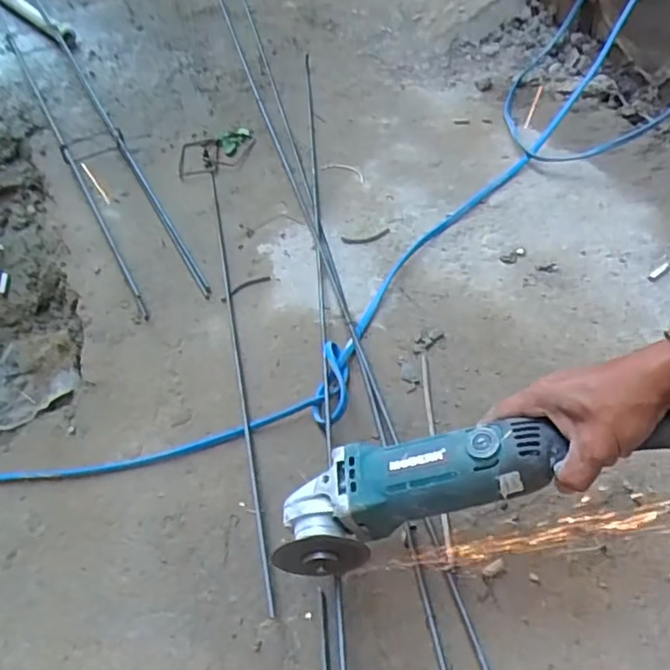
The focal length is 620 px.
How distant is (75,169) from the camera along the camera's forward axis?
3.265ft

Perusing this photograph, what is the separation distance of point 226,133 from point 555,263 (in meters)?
0.584

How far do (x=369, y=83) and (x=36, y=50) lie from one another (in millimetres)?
694

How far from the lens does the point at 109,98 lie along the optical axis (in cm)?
114.8

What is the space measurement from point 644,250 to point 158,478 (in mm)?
652

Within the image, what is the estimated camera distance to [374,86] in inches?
43.77

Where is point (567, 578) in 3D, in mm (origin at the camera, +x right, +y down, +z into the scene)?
(206, 215, 553)

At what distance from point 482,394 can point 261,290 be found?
1.026 ft

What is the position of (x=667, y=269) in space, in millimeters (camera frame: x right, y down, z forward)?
(411, -81, 772)

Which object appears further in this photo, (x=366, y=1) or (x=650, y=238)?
(x=366, y=1)

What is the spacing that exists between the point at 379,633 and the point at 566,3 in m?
1.063

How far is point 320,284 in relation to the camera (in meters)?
0.805

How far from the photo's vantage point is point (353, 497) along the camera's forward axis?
1.618 ft

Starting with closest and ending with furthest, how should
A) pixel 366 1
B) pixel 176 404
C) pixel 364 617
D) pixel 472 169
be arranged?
pixel 364 617, pixel 176 404, pixel 472 169, pixel 366 1

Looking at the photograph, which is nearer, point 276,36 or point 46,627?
point 46,627

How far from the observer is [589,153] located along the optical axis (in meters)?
0.883

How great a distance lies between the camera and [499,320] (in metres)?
0.751

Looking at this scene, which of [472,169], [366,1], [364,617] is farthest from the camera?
[366,1]

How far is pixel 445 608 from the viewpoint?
1.780 feet

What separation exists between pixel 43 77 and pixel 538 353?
1.081 meters

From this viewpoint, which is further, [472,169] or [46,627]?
[472,169]

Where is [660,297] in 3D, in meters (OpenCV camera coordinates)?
(0.389, -0.045, 0.747)

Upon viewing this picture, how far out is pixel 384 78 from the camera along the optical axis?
3.690 ft
